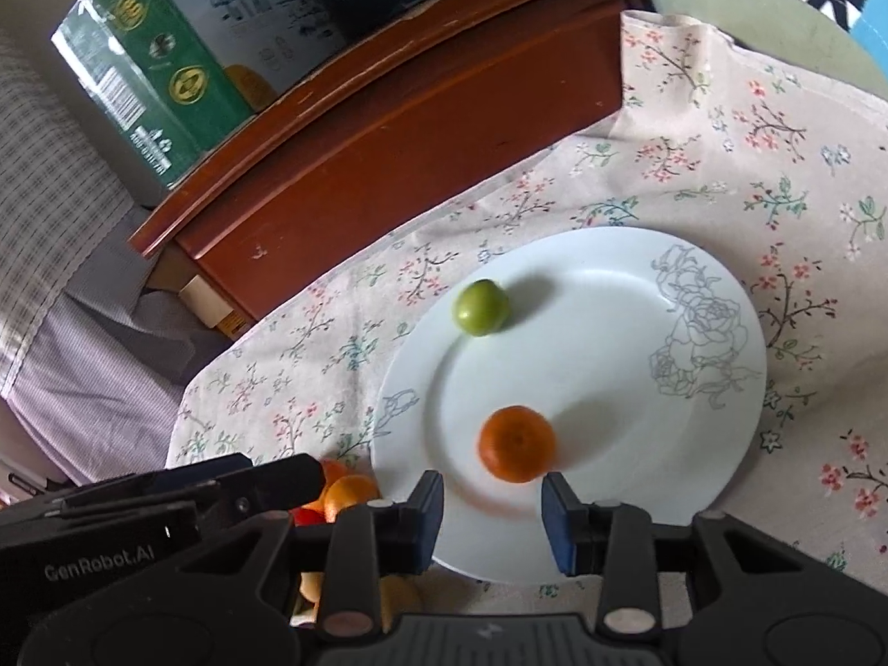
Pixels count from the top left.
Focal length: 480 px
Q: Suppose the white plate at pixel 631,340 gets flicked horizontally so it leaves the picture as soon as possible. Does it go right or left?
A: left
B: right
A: B: right
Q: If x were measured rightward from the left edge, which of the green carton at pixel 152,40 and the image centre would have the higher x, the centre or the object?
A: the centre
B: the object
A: A: the centre
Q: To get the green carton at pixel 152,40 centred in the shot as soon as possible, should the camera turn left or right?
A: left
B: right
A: A: left
